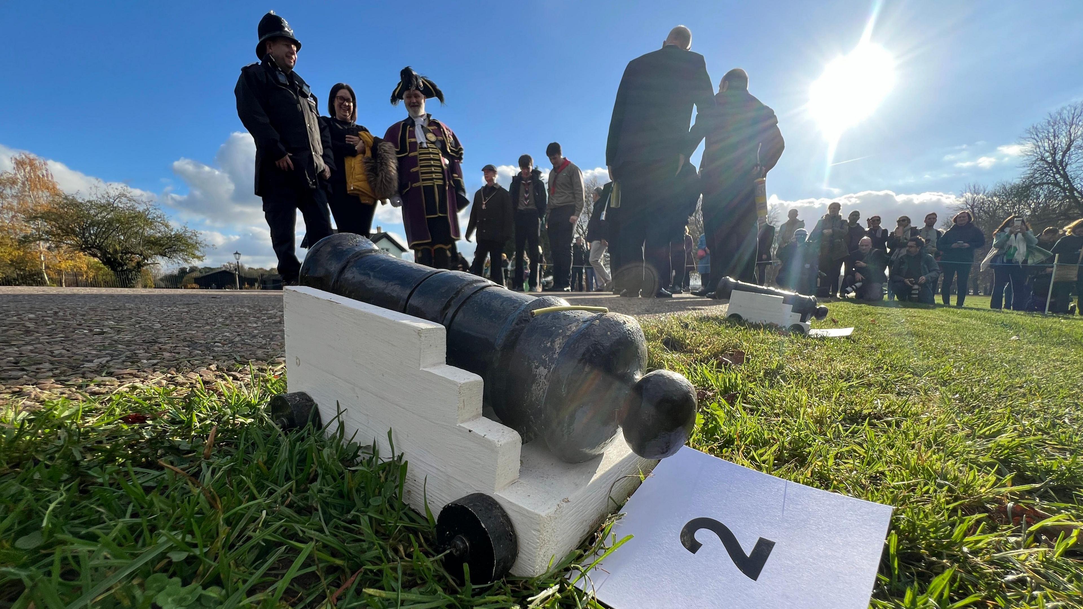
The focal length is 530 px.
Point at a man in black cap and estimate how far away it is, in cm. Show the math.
Pixel: (284, 141)
Opposite edges: (269, 13), (295, 282)
Size in the image = √((295 - 269)² + (282 - 13)²) = 270 px
Real size ≈ 188.5 cm
Distance = focal length · real size / size in the image = 530 · 188.5 / 270 = 370.0 cm
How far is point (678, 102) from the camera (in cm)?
485.3
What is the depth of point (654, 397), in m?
1.21
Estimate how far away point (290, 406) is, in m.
1.53
